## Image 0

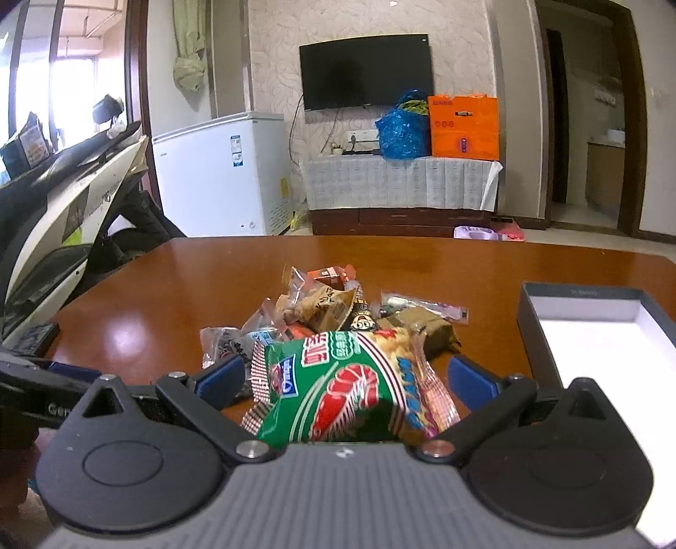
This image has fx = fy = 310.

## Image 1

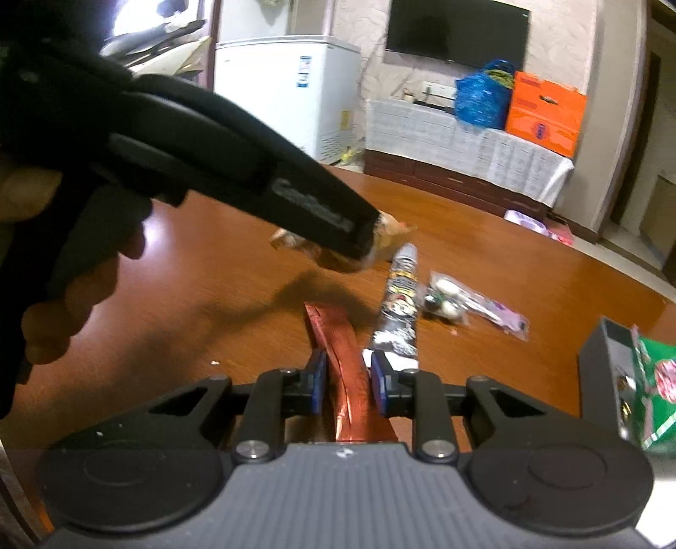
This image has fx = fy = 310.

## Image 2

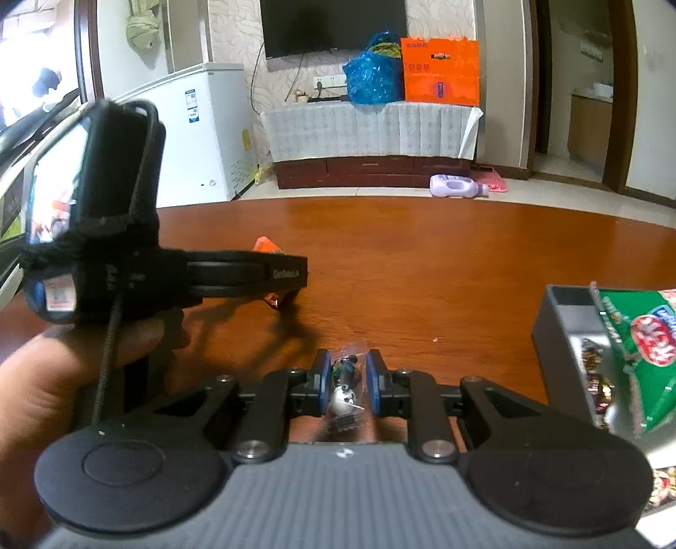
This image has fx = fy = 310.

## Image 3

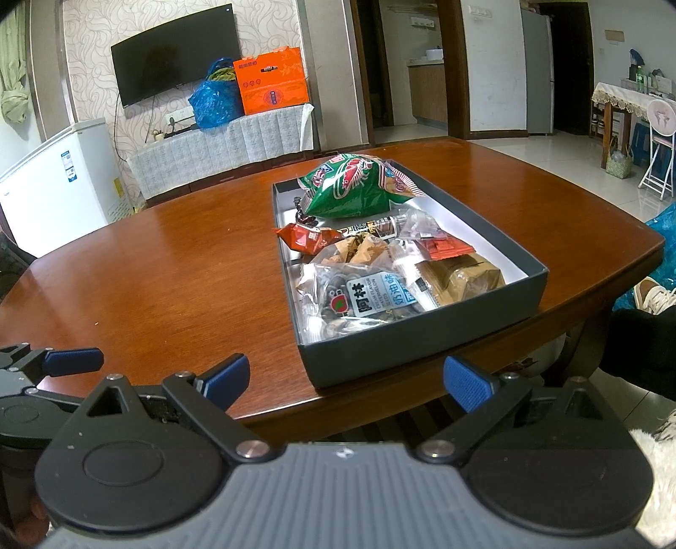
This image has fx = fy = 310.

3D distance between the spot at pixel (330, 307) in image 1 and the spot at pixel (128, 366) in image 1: 153 millimeters
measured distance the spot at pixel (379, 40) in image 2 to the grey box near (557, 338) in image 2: 2017 millimeters
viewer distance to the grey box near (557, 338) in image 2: 153 millimeters
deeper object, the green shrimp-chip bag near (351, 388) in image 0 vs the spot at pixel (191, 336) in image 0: the spot at pixel (191, 336) in image 0
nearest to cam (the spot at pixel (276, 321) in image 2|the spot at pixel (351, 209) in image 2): the spot at pixel (276, 321) in image 2
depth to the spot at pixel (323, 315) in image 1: 210 millimeters
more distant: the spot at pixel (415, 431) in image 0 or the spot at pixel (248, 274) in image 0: the spot at pixel (248, 274) in image 0
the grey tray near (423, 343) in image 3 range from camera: 196 millimeters
